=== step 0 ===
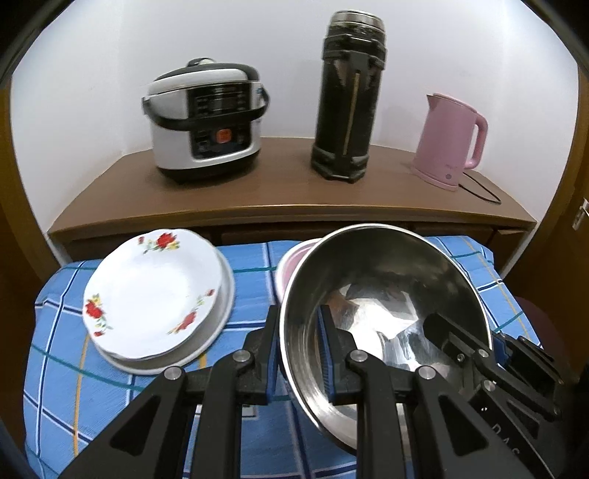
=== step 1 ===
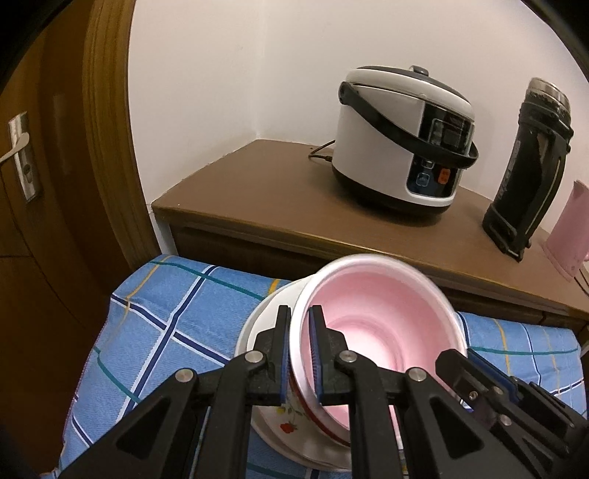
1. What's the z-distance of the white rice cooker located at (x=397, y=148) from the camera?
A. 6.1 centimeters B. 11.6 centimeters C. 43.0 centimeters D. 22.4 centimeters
D
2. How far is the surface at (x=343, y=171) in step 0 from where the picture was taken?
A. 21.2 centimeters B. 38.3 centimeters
B
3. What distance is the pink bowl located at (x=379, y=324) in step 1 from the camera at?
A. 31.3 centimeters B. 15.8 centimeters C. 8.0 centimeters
B
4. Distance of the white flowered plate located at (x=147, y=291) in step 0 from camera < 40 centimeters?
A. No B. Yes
B
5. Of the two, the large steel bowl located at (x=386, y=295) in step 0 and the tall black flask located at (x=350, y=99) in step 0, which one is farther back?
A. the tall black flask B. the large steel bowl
A
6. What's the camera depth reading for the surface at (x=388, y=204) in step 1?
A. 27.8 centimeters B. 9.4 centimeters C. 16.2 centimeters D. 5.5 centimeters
A
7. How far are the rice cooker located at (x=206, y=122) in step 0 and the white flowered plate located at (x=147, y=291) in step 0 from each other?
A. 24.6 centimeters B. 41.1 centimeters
A
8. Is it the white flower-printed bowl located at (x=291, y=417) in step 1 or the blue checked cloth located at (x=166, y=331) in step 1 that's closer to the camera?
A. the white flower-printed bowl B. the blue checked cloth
A
